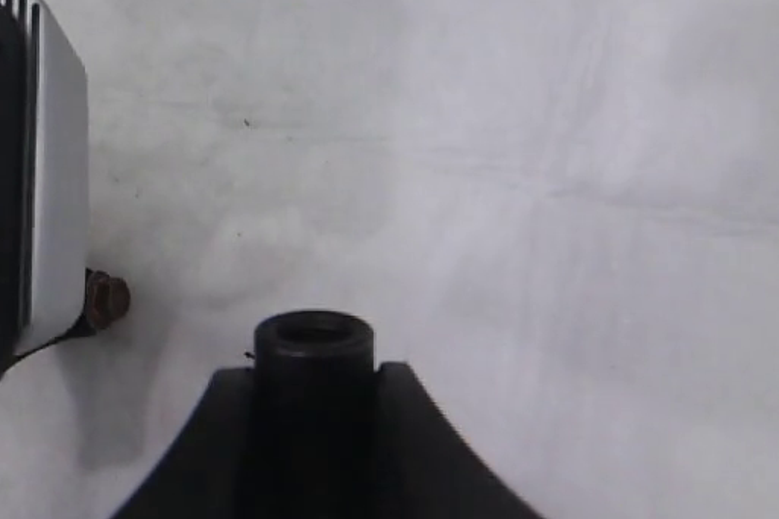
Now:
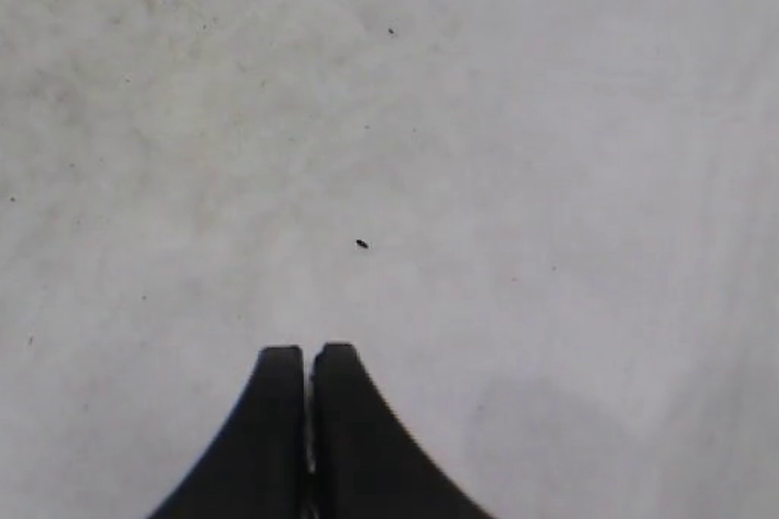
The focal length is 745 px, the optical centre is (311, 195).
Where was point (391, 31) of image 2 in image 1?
[244, 123]
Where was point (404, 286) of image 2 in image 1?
hidden
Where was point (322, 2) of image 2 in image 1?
[176, 94]
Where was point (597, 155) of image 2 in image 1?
[434, 243]
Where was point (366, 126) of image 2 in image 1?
[236, 233]
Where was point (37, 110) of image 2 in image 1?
out of view
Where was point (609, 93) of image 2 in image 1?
[442, 175]
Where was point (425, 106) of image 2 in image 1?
[285, 207]
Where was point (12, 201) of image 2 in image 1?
out of view
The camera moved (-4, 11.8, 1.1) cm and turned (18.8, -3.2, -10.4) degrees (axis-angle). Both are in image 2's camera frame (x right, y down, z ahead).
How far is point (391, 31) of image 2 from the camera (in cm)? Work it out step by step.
Same point in image 1: (244, 123)
Lens distortion: small
Corrected for the turn = (244, 123) rotated by (-18.8, 3.2, 10.4) degrees = (277, 362)
Disparity in y = 362 - 31 = 331 px
Pixels from centre = 362 - 195 = 167 px
Depth = (focal length · move down - pixels from centre · move ahead) / disparity = (745 · 11.8 - 167 · 1.1) / 331 = (8791 - 183.7) / 331 = 8607.3 / 331 = 26.0 cm
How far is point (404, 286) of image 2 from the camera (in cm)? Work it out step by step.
Same point in image 1: hidden, so can't triangulate
Depth by eye ≈ 21.1 cm
